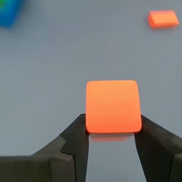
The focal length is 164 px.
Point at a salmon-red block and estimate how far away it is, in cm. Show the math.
Pixel: (114, 106)
Endpoints: (85, 111), (140, 110)
Size in the image = sqrt((140 - 85)^2 + (111 - 110)^2) = 55 px
Real size ≈ 3.0 cm
Depth = focal length * real size / size in the image = 164 * 3.0 / 55 = 8.9 cm
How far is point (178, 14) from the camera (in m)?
0.37
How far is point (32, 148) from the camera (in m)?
0.24
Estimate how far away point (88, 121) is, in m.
0.09
